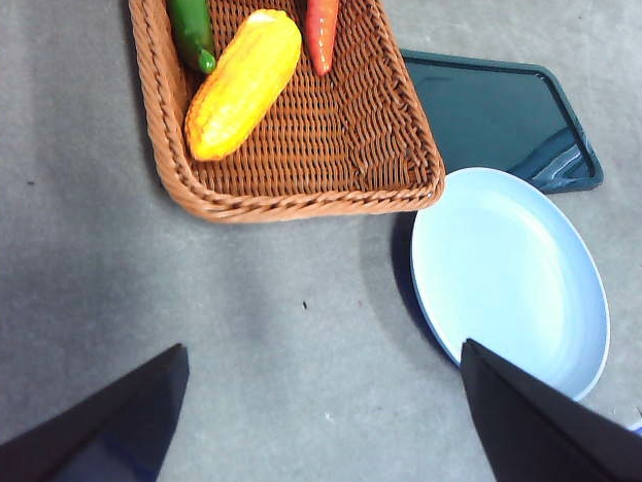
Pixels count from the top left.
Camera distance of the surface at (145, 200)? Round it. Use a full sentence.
Looking through the camera, the surface at (145, 200) is about 0.31 metres away.
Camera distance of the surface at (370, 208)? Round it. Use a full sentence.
Looking through the camera, the surface at (370, 208) is about 0.30 metres away.
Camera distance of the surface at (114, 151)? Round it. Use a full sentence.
Looking through the camera, the surface at (114, 151) is about 0.31 metres away.
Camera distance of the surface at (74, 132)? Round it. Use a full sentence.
Looking through the camera, the surface at (74, 132) is about 0.31 metres away.
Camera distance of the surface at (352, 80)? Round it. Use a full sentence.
Looking through the camera, the surface at (352, 80) is about 0.39 metres away.
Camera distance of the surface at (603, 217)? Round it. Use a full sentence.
Looking through the camera, the surface at (603, 217) is about 0.51 metres away.
